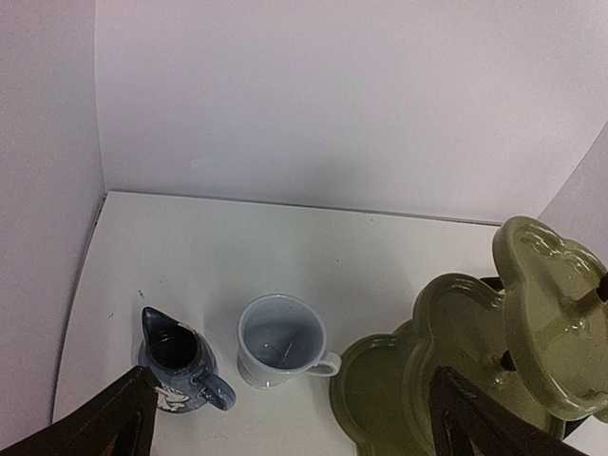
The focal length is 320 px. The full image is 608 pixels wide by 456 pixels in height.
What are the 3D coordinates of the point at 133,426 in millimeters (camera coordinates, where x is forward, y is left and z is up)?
(77, 50, -63)

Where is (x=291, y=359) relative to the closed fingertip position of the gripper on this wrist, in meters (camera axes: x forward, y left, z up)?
(0.241, 0.004, -0.098)

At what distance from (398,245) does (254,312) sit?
0.355 meters

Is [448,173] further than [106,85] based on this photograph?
Yes

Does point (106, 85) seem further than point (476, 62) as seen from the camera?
No

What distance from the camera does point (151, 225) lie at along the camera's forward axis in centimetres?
46.4

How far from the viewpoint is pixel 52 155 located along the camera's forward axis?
0.278 m

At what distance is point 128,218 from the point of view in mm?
461

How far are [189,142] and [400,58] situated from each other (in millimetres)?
348

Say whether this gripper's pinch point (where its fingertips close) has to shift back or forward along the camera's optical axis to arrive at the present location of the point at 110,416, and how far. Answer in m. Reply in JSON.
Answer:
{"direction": "back", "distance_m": 0.029}

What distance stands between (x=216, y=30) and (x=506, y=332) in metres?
0.441

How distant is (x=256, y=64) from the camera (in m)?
0.405

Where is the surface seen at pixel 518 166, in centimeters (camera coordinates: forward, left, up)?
(63.7, -53.2, 13.3)

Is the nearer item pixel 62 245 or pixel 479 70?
pixel 62 245

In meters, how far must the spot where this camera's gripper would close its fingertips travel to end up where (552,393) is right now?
0.164

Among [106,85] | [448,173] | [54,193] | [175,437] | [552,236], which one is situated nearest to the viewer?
[552,236]

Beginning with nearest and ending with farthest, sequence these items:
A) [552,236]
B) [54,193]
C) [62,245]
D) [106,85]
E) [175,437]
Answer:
[552,236]
[175,437]
[54,193]
[62,245]
[106,85]

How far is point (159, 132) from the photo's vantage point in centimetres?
45.1

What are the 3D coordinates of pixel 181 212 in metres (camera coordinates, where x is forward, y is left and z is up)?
(0.500, 0.182, 0.016)

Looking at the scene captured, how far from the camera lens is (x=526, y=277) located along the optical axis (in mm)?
186

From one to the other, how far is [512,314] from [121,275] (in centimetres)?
43.4

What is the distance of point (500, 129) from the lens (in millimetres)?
550

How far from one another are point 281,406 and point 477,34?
1.969 ft

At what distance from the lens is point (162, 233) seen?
0.460 m

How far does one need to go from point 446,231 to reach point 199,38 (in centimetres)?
60.5

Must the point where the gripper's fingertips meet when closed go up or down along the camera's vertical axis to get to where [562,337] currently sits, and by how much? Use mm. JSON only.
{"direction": "down", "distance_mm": 35}

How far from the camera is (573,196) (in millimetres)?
704
